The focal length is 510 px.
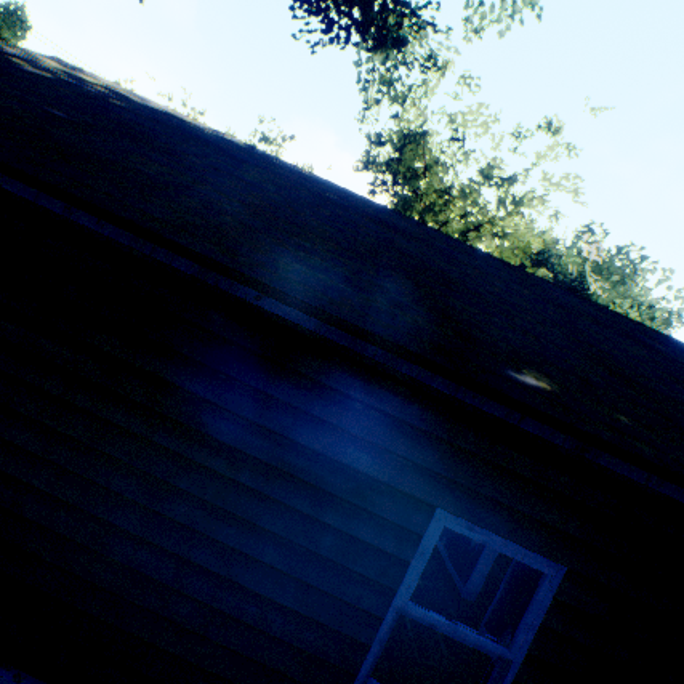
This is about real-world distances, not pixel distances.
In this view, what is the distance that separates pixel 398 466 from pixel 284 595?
128 cm

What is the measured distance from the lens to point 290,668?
379 cm

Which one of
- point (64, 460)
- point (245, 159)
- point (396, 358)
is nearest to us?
point (396, 358)

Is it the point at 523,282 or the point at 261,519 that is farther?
the point at 523,282

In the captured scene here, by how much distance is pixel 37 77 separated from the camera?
18.4 ft

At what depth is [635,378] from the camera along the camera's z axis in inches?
164

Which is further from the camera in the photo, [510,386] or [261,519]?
[261,519]

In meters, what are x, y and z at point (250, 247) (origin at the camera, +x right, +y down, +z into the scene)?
(-0.52, -0.53, 2.90)

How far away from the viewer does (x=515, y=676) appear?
3805mm

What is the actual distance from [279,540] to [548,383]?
7.28 feet

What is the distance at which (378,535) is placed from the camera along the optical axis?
12.4ft

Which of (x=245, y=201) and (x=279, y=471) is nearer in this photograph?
(x=279, y=471)

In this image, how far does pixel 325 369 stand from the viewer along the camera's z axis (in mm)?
3779

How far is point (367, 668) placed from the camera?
12.4ft

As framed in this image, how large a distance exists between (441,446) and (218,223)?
221 cm

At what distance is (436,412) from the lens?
3.79 meters

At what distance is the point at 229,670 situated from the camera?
12.4 ft

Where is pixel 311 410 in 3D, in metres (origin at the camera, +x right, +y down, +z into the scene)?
(-0.23, 0.51, 3.78)

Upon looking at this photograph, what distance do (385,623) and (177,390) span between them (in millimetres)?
2318

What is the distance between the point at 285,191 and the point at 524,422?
3.97 meters

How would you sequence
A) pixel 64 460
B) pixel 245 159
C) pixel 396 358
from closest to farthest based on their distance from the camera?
pixel 396 358 < pixel 64 460 < pixel 245 159

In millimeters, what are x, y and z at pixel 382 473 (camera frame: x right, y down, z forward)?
(291, 973, 3787)

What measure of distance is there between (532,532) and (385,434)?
1.29 metres
